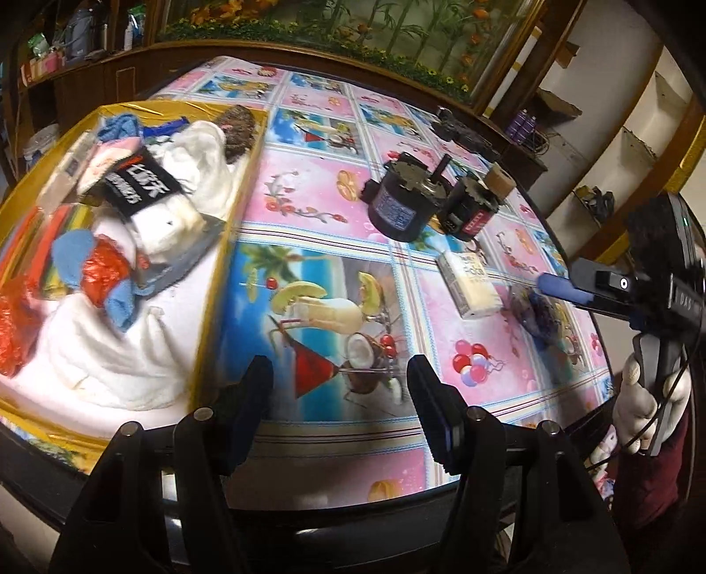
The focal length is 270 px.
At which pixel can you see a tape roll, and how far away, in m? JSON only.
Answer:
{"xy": [499, 179], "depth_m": 0.224}

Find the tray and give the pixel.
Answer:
[245, 185]

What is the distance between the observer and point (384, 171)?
1.022 feet

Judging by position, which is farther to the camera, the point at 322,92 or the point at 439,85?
the point at 439,85

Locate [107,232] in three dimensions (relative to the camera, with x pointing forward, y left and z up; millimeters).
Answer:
(117, 139, 35)

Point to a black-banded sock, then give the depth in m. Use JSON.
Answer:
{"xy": [146, 185], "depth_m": 0.131}

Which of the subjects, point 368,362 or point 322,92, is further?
point 322,92

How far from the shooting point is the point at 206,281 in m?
0.159

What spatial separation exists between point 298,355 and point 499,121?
1.788 meters

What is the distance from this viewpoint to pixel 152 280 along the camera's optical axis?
13.3 cm

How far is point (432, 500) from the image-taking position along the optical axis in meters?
0.123

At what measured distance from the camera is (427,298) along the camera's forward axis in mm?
215

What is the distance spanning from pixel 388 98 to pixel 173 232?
2.153ft

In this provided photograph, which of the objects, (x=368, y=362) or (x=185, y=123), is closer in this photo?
(x=368, y=362)

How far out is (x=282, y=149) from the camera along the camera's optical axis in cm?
27.3

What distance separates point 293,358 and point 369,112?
18.74 inches

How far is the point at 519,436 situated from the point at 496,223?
1.209ft

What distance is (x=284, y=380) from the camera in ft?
0.477

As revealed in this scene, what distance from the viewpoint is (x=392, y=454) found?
13.9cm

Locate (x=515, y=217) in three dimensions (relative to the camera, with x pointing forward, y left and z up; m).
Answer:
(0.398, -0.311, 0.129)
